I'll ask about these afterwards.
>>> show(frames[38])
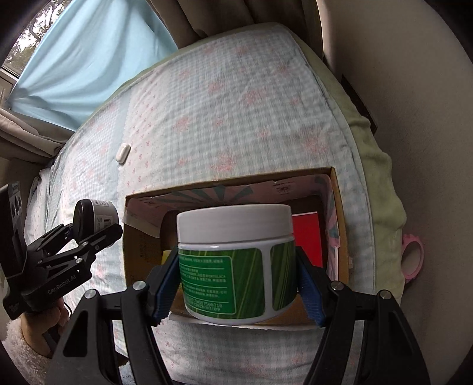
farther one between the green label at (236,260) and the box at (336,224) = box
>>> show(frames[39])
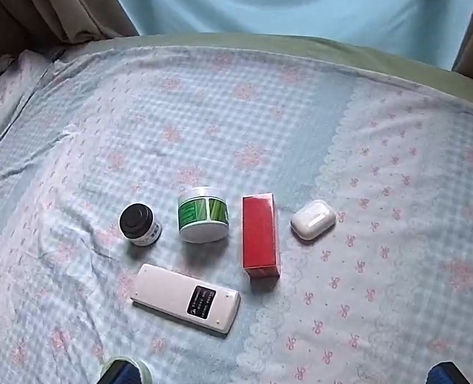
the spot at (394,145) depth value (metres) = 0.50
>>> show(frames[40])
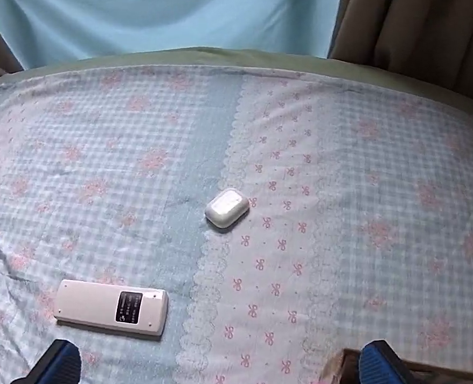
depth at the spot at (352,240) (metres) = 0.43
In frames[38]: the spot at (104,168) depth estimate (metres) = 0.47
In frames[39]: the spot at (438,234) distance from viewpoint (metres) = 0.40
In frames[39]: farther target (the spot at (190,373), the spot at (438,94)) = spot at (438,94)
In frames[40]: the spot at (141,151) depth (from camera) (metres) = 0.54
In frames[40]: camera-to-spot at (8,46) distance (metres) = 0.96
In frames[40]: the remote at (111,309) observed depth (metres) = 0.37
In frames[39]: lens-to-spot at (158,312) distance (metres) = 0.45
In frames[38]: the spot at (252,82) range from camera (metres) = 0.35
